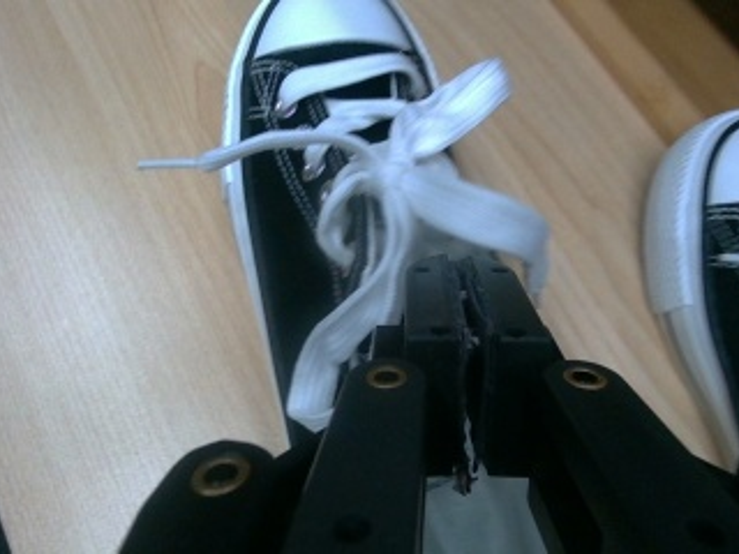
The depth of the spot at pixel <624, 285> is 8.5in.
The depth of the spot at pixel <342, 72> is 7.0in.
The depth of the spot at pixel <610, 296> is 8.4in.
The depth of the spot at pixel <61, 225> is 8.0in.
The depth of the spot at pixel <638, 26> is 10.5in.
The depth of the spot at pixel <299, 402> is 4.8in.
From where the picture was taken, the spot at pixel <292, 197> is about 6.7in away.
